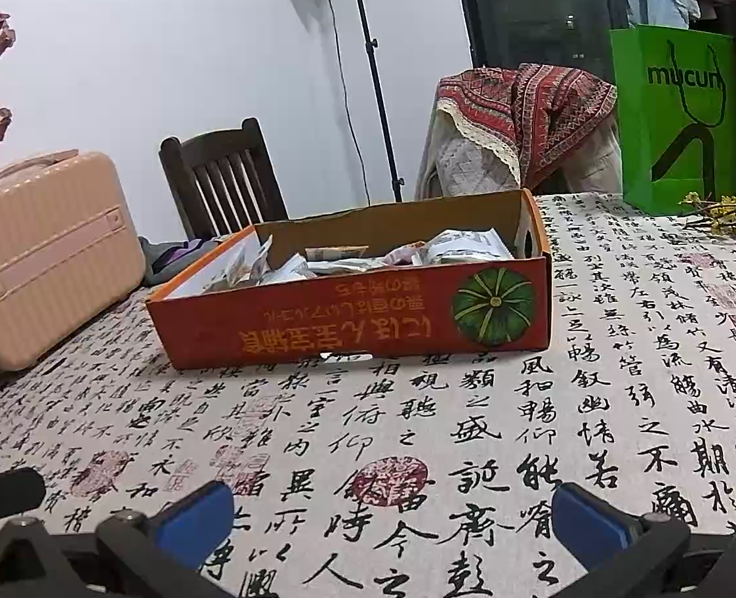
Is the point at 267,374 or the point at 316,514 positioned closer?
the point at 316,514

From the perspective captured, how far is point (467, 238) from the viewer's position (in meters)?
0.387

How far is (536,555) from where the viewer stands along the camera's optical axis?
0.178 metres

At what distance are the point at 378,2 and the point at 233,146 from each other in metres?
0.985

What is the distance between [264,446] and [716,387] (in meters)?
0.293

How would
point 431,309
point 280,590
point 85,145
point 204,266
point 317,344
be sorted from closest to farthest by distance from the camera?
1. point 280,590
2. point 431,309
3. point 317,344
4. point 204,266
5. point 85,145

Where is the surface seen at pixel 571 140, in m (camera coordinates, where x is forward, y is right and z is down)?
(1.133, 0.509, -0.421)

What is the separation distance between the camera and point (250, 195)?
1298mm

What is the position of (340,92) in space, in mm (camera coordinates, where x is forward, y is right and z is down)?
(1961, -126, -890)

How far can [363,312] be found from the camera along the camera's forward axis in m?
0.349

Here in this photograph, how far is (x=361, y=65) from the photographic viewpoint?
5.869 feet

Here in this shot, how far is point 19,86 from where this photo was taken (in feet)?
2.108

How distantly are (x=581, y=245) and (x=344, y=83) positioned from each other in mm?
1618

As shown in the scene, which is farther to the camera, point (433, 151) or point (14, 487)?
point (433, 151)

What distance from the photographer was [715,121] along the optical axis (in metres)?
0.516

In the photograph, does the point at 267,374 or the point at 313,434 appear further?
the point at 267,374

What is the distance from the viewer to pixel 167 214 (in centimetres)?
102.8

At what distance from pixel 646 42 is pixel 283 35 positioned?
1.442 meters

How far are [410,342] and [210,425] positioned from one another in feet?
0.515

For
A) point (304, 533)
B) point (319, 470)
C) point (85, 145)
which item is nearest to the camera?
point (304, 533)

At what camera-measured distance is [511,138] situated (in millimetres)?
1153

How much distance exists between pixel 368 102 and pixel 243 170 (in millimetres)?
782

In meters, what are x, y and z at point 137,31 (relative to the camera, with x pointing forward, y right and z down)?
(0.917, -0.531, -0.638)
